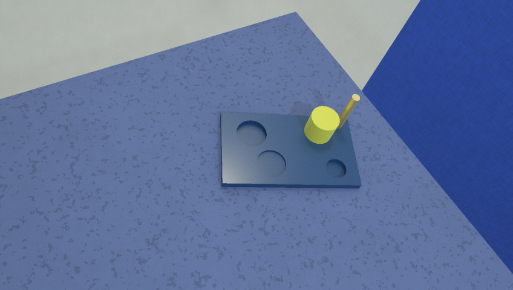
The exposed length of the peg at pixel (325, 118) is 3.1 cm.
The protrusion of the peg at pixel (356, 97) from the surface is 5.9 cm.
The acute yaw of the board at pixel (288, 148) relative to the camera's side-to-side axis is 4°.
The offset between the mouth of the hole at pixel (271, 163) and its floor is 0.3 cm.
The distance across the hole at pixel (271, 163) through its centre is 3.5 cm.
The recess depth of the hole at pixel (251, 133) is 0.8 cm.
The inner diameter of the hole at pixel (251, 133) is 3.6 cm.
